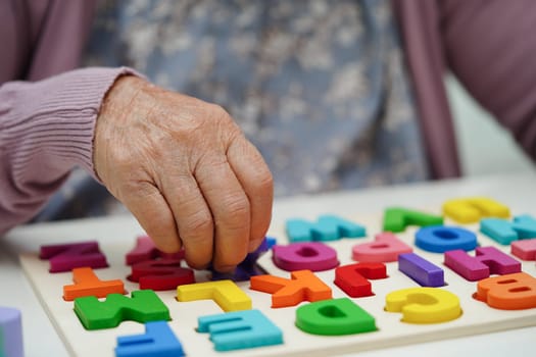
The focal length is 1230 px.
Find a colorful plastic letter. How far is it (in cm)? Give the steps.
Position in the image: (120, 309)
Opposite edges: (76, 312), (165, 306)
Span in the image = √((165 - 76)² + (312 - 306)²) = 89 px
True span ≈ 4.2 cm
Distance = focal length · true span / span in the image = 1230 · 4.2 / 89 = 58.0 cm
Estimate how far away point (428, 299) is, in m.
0.583
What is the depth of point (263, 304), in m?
0.590
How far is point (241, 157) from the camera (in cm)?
62.1
